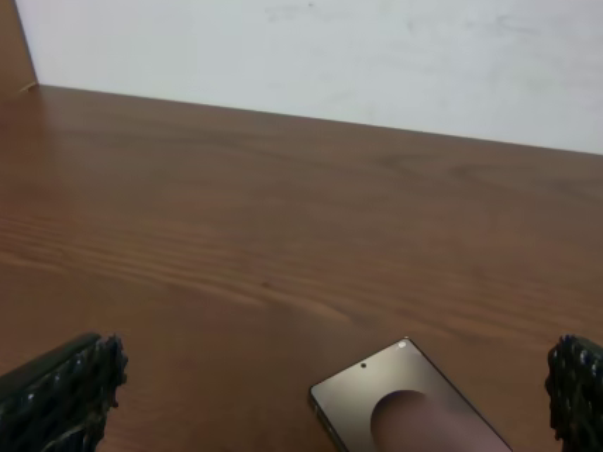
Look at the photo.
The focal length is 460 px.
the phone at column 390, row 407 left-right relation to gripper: Right.
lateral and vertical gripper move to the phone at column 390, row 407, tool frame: Right 3.1 cm and down 14.2 cm.
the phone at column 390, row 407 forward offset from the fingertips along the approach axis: 10.5 cm.
